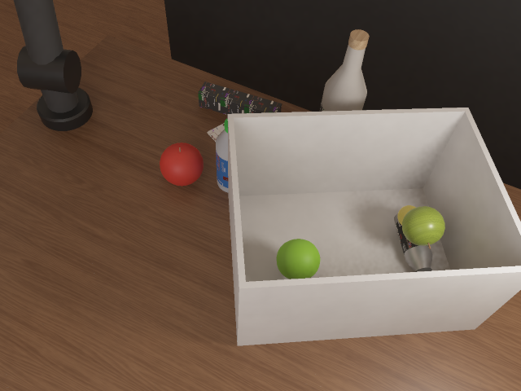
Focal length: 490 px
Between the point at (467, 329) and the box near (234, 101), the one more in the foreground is the point at (467, 329).
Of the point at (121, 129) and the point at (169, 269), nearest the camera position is the point at (169, 269).
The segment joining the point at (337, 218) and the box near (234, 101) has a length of 33.7 cm.
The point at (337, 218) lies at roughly 93.5 cm from the camera.
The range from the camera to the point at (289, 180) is 92.6 cm.
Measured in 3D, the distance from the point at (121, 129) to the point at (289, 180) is 38.4 cm.
